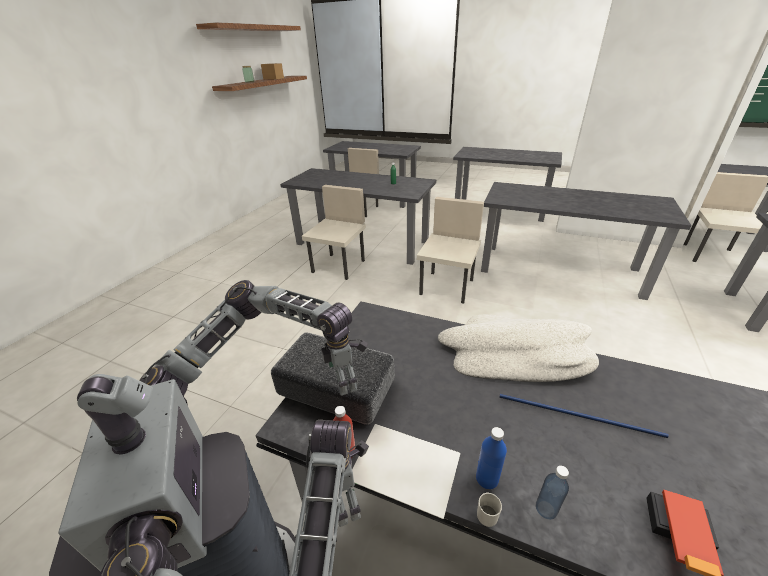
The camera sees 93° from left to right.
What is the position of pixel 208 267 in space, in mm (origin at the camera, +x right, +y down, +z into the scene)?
(-1948, -228, 4058)

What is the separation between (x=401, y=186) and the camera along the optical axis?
384.4 centimetres

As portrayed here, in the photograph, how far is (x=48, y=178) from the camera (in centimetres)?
309.4

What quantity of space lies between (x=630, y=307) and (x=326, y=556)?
3.46 m

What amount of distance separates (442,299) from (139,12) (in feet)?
13.08

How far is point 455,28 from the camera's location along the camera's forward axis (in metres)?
4.98

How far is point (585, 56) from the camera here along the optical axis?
5652 millimetres

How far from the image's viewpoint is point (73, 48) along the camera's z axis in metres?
3.08

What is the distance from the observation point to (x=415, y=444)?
1363 millimetres

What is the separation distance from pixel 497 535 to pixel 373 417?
0.56 m

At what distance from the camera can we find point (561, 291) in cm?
346.1

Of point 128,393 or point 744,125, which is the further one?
point 744,125

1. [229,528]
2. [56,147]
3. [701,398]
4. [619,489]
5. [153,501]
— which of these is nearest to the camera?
[153,501]

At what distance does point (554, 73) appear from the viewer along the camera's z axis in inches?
232.63

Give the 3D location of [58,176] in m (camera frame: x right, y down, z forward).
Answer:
(-2.809, -0.962, 3.155)

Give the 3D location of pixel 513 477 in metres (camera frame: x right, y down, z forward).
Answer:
(0.443, 0.649, 1.252)

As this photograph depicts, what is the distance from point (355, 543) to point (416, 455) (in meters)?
0.80

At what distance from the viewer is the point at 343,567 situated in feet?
5.52

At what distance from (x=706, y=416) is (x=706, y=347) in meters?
1.81

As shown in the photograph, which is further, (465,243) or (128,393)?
(465,243)

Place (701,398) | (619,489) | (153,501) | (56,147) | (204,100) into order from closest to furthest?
(153,501) → (619,489) → (701,398) → (56,147) → (204,100)

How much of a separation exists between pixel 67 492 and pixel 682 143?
5.57m

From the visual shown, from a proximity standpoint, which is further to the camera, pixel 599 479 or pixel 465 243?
pixel 465 243
